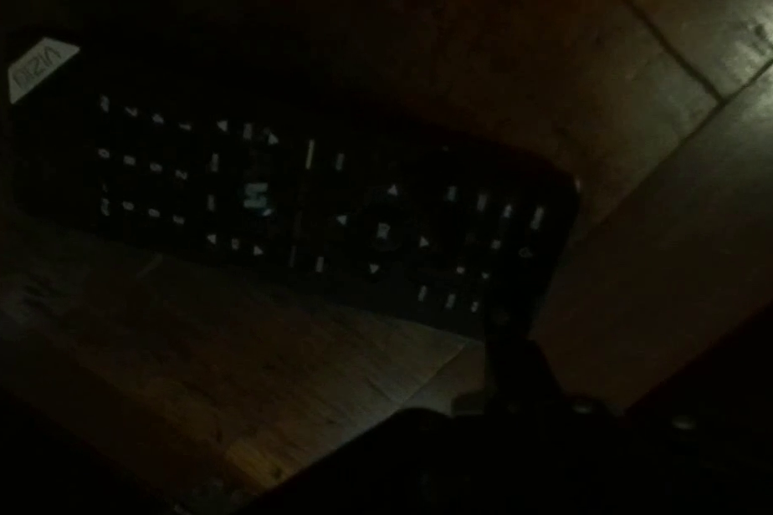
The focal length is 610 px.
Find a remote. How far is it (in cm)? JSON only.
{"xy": [383, 211], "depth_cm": 17.3}
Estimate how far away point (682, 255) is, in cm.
19.7
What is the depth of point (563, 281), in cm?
20.5
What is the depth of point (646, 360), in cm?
21.6
